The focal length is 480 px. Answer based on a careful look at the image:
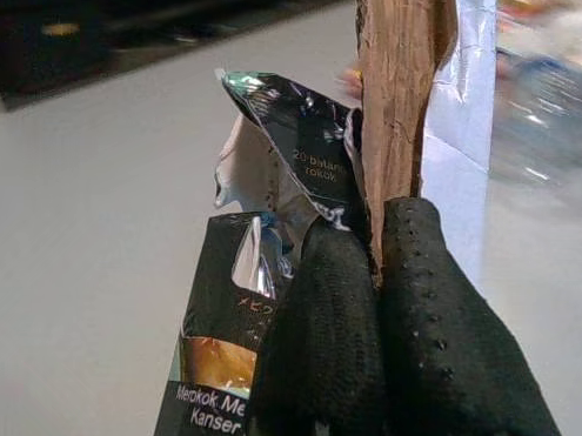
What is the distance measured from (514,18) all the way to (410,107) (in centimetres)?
47.9

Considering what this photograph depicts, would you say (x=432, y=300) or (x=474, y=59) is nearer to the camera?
(x=432, y=300)

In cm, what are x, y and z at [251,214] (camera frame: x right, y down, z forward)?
(-1.0, -0.1, 12.7)

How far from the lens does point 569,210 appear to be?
0.857ft

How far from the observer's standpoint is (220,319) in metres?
0.115

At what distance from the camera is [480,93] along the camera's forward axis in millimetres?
126

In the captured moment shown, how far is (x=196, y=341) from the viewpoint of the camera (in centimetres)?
11.5

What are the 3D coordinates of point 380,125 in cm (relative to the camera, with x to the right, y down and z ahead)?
(2.2, -2.2, 11.4)

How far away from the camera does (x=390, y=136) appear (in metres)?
0.115

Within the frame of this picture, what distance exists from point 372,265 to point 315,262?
0.50 inches

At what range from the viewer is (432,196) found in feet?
0.370

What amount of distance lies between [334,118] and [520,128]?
198 millimetres

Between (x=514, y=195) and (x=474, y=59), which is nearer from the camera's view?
(x=474, y=59)

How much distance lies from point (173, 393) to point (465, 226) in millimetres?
79

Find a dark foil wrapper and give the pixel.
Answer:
[291,152]

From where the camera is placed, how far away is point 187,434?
0.107m

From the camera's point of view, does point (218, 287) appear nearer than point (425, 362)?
No

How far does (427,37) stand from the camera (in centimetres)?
12.8
